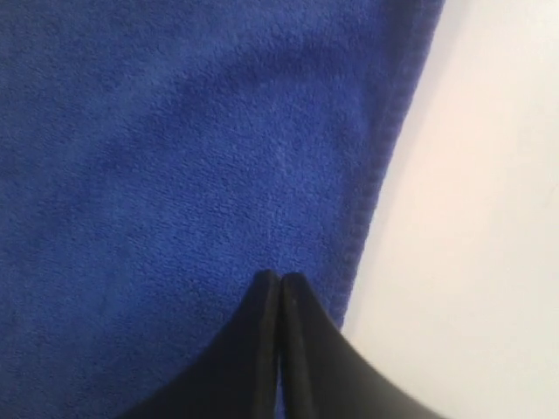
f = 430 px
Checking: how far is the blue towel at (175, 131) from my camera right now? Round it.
0.16 metres
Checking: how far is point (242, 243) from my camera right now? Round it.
0.15 metres
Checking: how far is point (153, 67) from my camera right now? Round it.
0.15 metres
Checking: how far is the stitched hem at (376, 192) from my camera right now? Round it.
0.15 metres
